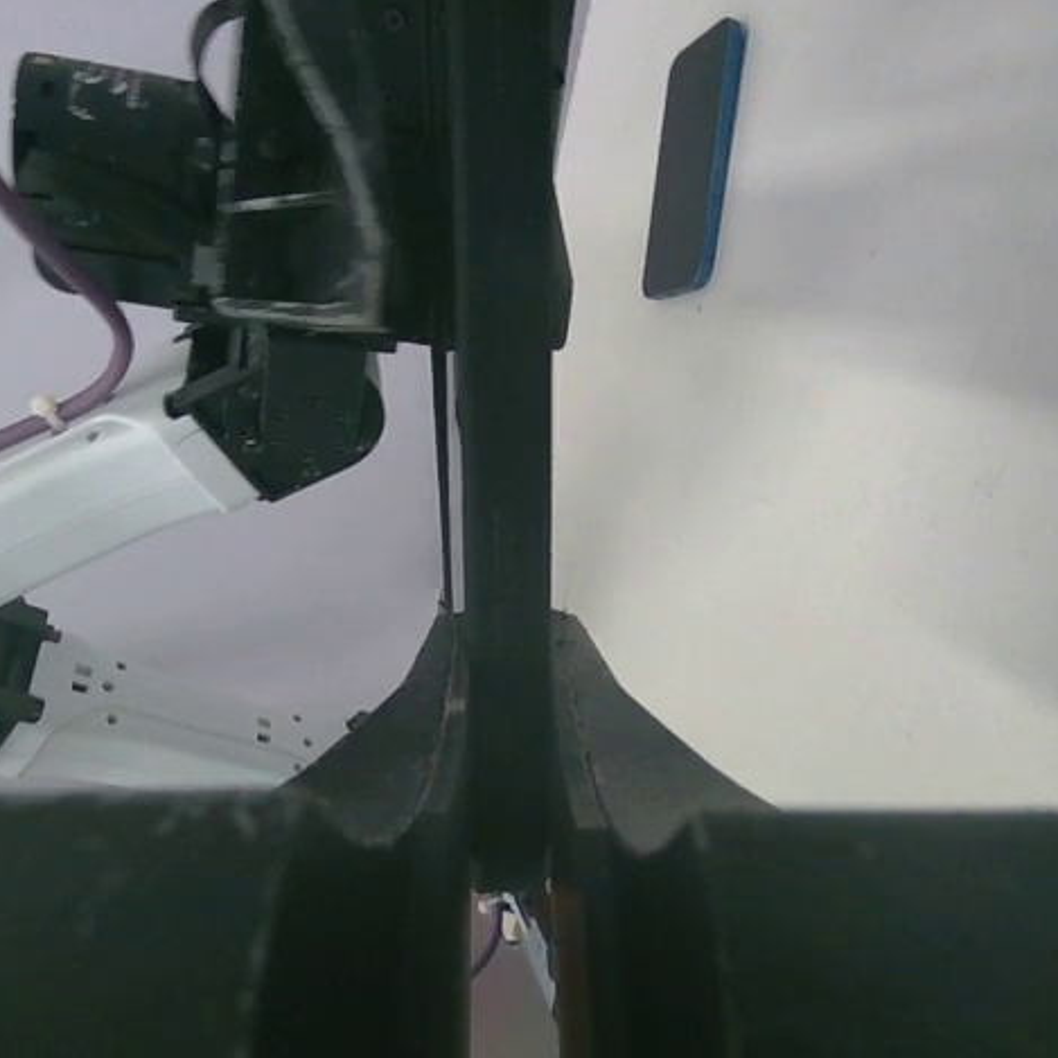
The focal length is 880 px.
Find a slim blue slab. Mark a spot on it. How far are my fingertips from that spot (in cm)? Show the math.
Where the fingertips would meet: pixel (517, 632), depth ≈ 14.9 cm
Slim blue slab: pixel (698, 161), depth ≈ 48.4 cm
Forward = object depth - fingertip depth = 48.4 - 14.9 = 33.5 cm
Right of the fingertips ≈ 9.7 cm
Down from the fingertips ≈ -22.1 cm
Distance = √(forward² + right² + down²) = √(33.5² + 9.7² + (-22.1)²) = 41.3 cm
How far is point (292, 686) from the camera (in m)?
0.878
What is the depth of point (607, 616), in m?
0.548
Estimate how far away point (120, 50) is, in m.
0.668
